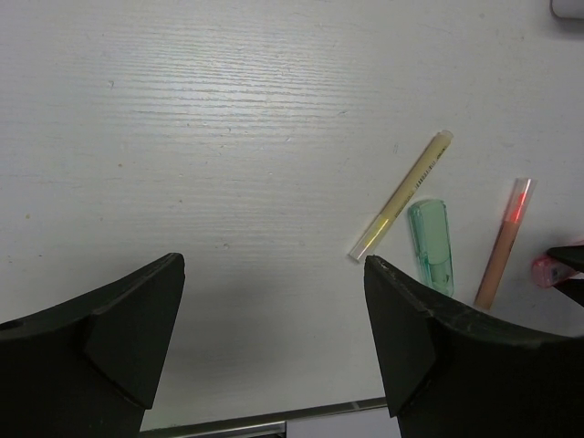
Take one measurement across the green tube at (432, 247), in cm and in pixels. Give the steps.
Real size: about 2.7 cm
Endpoints: (415, 250), (450, 246)
Size in the image = sqrt((450 - 415)^2 + (250 - 246)^2) = 35 px
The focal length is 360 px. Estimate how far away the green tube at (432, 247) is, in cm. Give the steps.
Depth = focal length * real size / size in the image = 360 * 2.7 / 35 = 27.8 cm
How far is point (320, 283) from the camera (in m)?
0.267
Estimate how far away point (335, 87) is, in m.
0.249
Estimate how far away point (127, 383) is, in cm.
9.9
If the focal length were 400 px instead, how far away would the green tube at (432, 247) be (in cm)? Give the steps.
Depth = focal length * real size / size in the image = 400 * 2.7 / 35 = 30.9 cm
